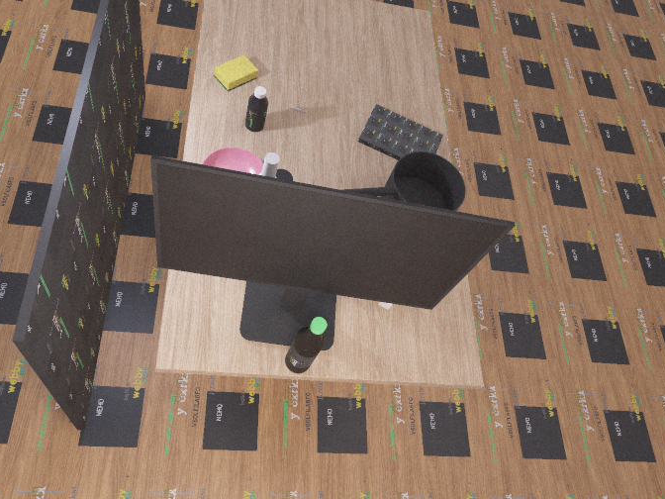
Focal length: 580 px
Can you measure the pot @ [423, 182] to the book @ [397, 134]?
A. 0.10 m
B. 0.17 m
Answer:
B
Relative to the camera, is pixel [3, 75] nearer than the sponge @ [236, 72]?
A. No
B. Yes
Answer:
A
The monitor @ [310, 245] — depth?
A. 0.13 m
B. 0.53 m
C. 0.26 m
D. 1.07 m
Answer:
D
